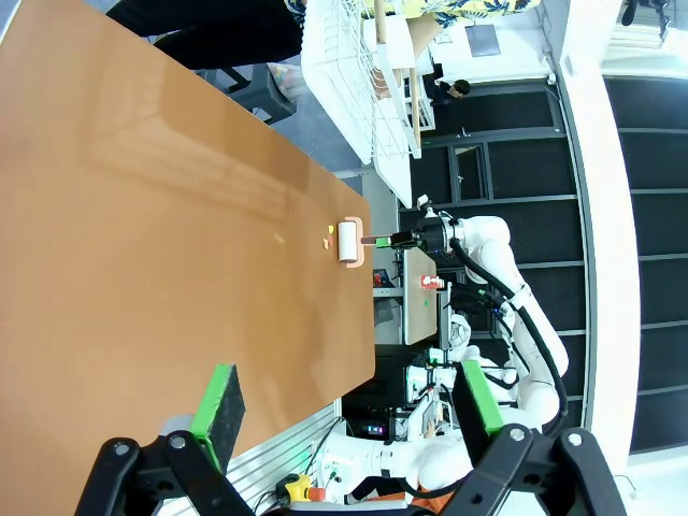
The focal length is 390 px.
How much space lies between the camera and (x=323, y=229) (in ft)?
3.084

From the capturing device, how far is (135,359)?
1.326 ft

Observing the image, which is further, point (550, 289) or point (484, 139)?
point (484, 139)

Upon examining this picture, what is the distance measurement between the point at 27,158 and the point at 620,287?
4072 mm

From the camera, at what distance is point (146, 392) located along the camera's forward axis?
0.411 metres

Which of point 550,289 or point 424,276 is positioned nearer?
point 424,276

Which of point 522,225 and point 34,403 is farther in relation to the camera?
point 522,225

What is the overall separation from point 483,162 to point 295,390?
12.302 ft

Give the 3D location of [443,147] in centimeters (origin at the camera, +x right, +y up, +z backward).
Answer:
(109.3, 127.2, -405.8)

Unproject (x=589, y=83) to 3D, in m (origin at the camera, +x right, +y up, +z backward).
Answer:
(2.620, 1.923, -3.255)

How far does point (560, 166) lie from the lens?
3.575m

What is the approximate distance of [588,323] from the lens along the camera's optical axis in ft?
10.870

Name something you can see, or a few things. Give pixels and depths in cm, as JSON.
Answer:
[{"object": "roller", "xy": [348, 240], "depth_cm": 101.8}]

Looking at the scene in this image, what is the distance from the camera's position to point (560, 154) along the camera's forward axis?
11.753 ft

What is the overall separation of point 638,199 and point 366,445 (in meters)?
3.764

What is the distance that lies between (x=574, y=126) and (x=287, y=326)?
12.864ft

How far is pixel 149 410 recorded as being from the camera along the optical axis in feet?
1.350

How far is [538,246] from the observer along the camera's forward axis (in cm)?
361.1
